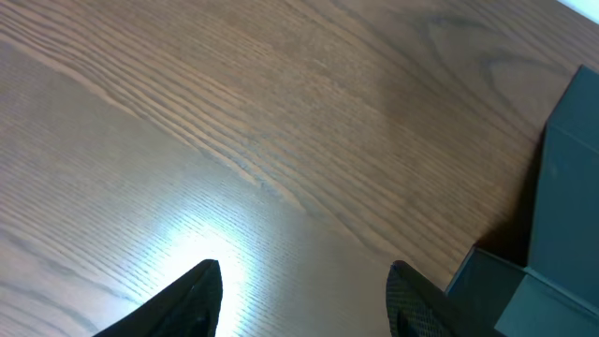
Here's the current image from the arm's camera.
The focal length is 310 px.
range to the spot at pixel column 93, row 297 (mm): 346
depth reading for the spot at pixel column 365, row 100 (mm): 344
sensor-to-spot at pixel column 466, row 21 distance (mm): 343
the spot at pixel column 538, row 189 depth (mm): 304
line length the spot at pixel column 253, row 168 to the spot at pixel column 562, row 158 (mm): 338
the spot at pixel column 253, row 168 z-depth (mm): 344
